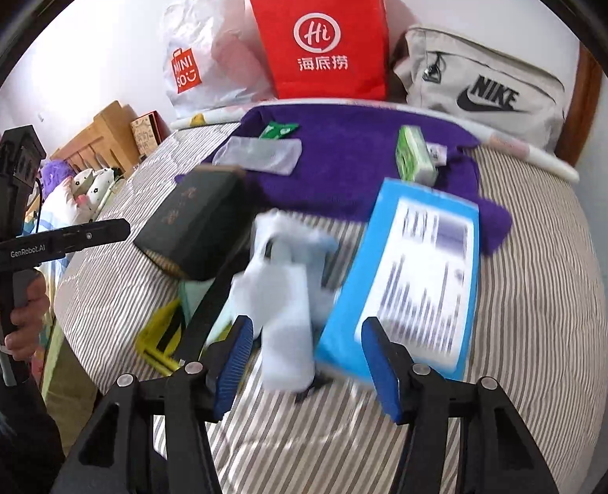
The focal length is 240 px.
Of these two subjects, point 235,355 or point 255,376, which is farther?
point 255,376

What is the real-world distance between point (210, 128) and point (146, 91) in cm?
48.8

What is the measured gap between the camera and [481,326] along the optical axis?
0.16 metres

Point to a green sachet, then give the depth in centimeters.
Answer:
[280, 130], 36.7 centimeters

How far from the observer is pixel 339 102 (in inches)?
13.69

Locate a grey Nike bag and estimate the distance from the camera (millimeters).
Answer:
(483, 94), 254 millimeters

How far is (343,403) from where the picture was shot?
6.04 inches

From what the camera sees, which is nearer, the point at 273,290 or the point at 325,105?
the point at 273,290

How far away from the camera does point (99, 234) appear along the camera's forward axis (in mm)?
138

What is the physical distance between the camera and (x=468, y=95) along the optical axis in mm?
271

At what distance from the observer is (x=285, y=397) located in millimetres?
163

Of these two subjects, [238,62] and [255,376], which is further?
[238,62]

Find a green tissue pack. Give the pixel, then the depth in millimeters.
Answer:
(414, 159), 209 millimeters

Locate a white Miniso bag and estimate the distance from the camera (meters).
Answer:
[195,70], 0.358 meters

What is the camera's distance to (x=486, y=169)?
0.888 feet

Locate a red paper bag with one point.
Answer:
(321, 47)

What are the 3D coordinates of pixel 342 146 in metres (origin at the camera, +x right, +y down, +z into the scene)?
(0.054, -0.143, 0.322)

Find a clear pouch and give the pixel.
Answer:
[258, 153]

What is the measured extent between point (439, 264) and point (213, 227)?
0.619ft

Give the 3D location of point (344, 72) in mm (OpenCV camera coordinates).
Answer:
(74, -324, 359)

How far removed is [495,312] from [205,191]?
11.74 inches

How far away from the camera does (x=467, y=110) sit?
11.32 inches

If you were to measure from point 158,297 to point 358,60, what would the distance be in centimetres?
47.7
